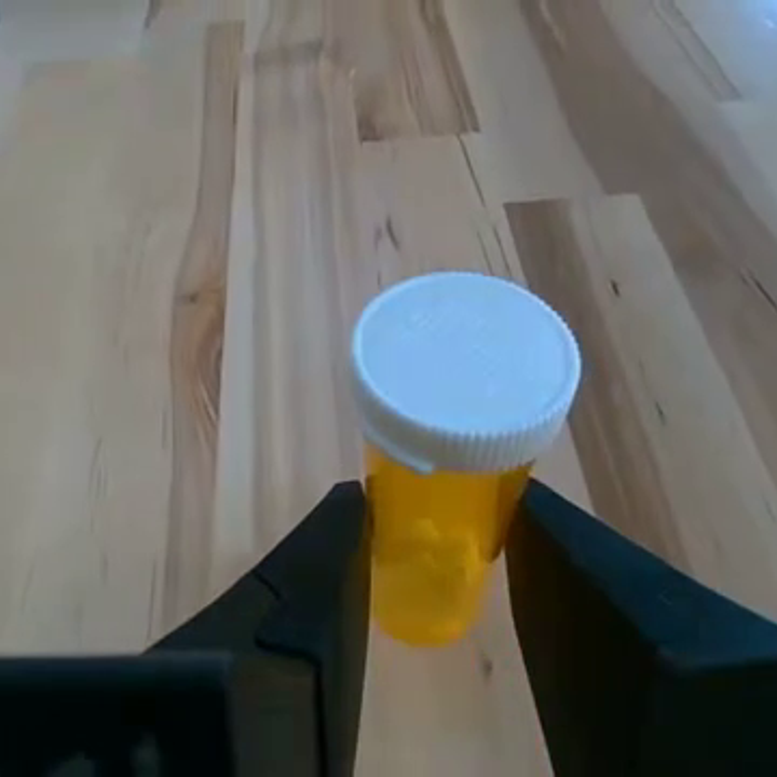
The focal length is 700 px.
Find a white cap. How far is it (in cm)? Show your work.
Pixel: (465, 348)
Edge pixels: (355, 374), (579, 368)
Span in pixels = sqrt((579 - 355)^2 + (374 - 368)^2) = 224 px
Actual span ≈ 2.5 cm
Distance from the camera = focal length * actual span / span in pixels = 700 * 2.5 / 224 = 7.8 cm
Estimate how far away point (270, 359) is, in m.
0.189
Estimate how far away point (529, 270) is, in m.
0.206
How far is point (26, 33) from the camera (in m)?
0.301
